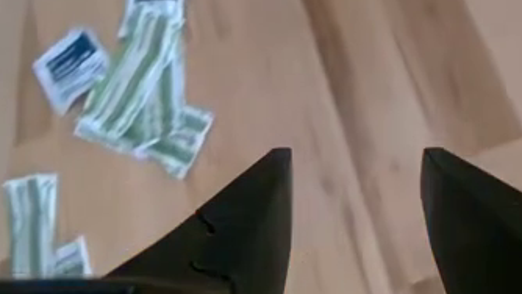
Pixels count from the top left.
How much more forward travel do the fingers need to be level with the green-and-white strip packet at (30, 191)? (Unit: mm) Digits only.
180
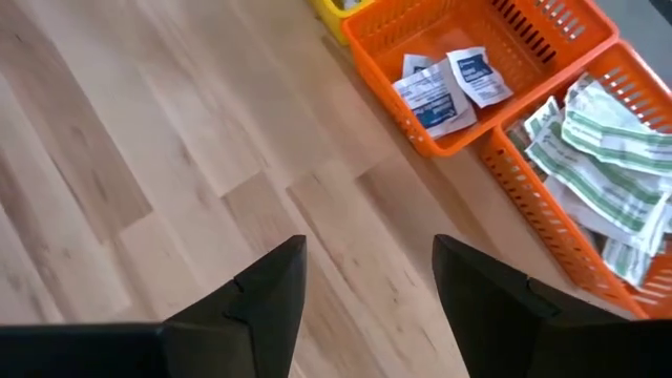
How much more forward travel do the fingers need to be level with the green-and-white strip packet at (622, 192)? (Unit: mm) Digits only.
102
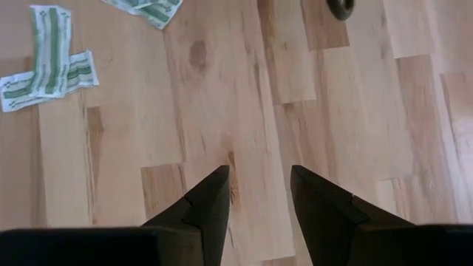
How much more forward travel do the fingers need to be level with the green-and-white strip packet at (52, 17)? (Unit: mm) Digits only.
161
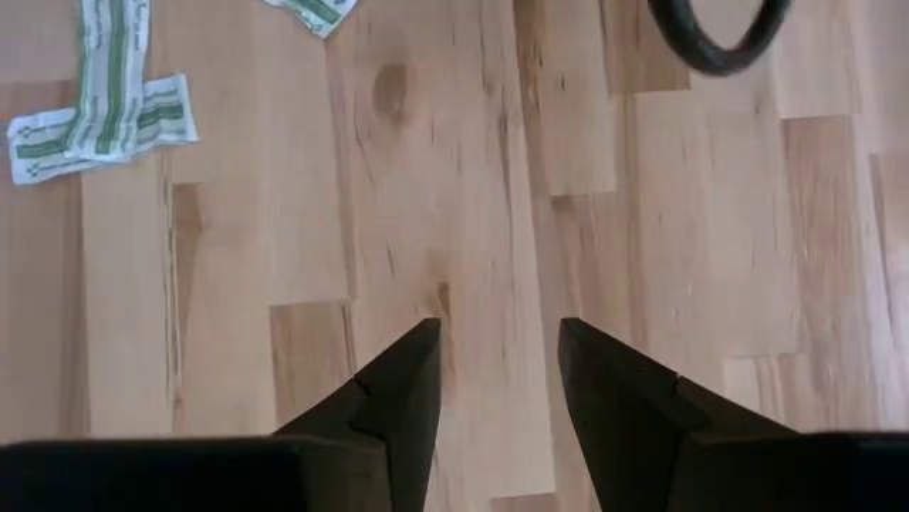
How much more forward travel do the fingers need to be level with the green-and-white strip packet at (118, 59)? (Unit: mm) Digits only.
152
